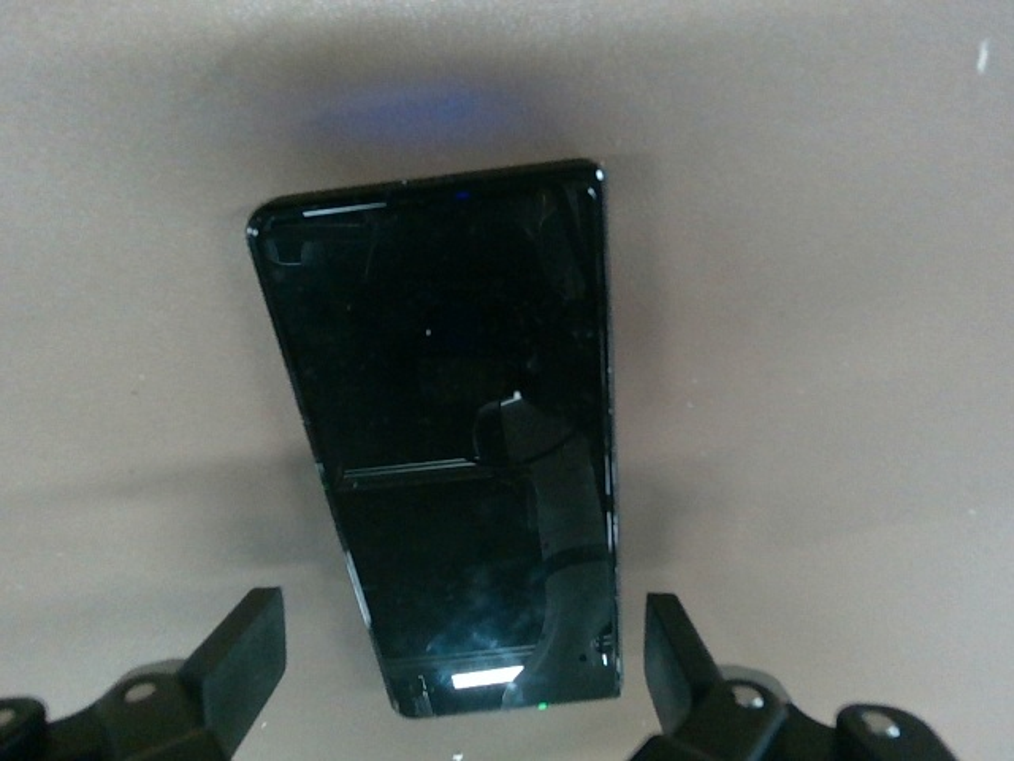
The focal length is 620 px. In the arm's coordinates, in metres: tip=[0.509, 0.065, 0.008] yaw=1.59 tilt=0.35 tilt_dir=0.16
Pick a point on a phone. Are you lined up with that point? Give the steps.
Phone: at (438, 308)
Where the gripper would land: (470, 604)
Gap right in the picture ~ -0.003 m
Gap up in the picture ~ 0.084 m
Picture right, in the arm's axes = (cos(yaw), sin(yaw)) = (cos(1.59), sin(1.59)) = (-0.019, 1.000)
Picture up, in the arm's axes = (-sin(yaw), cos(yaw)) = (-1.000, -0.019)
Move = gap right * picture right + gap up * picture up = -0.003 * (-0.019, 1.000) + 0.084 * (-1.000, -0.019) = (-0.084, -0.005) m
Target = tip + move = (0.509, 0.065) + (-0.084, -0.005) = (0.425, 0.060) m
Distance to move = sqrt((-0.084)**2 + (-0.005)**2) = 0.084 m
Lined up (within 0.02 m)? 0.084 >= 0.02, so no
